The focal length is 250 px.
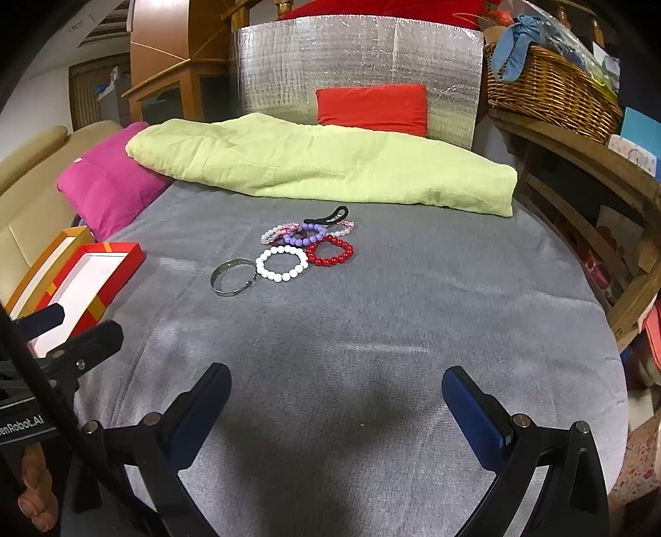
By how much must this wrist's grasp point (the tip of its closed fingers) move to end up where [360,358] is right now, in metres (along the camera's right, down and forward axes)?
(0.021, 0.022, 0.087)

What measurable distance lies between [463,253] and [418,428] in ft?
0.843

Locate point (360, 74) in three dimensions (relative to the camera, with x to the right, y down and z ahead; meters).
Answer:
(0.094, -0.812, 0.689)

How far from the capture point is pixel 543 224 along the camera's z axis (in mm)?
400

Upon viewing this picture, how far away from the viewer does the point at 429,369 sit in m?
0.205

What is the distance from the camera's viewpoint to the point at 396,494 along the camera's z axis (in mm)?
135

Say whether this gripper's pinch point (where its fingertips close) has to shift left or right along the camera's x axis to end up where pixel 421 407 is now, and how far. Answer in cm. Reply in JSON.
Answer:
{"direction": "right", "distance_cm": 6.8}

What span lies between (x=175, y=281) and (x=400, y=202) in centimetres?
38.7

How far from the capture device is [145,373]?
0.647 ft

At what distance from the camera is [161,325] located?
0.241 meters

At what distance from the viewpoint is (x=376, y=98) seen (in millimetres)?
702

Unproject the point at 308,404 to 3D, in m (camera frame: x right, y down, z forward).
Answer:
(-0.021, 0.089, 0.187)

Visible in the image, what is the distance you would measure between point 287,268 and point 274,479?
0.755ft

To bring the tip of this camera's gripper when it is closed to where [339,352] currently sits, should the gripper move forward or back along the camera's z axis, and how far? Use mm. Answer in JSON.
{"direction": "forward", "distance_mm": 91}

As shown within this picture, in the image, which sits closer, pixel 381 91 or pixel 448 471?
pixel 448 471

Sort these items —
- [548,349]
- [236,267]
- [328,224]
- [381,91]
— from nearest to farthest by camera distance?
[548,349] → [236,267] → [328,224] → [381,91]

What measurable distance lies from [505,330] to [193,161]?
61.2 cm

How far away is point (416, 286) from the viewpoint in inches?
11.09

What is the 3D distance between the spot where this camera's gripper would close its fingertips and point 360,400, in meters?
0.080

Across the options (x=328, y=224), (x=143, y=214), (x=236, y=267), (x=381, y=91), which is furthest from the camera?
(x=381, y=91)

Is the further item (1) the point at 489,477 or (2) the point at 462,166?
(2) the point at 462,166

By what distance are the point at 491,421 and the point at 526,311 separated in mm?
263

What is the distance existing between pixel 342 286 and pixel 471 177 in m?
0.335

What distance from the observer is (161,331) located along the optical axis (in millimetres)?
234

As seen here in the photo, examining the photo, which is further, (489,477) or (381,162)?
(381,162)

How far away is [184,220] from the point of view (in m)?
0.414

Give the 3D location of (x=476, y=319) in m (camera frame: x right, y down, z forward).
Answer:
(0.155, 0.031, 0.246)
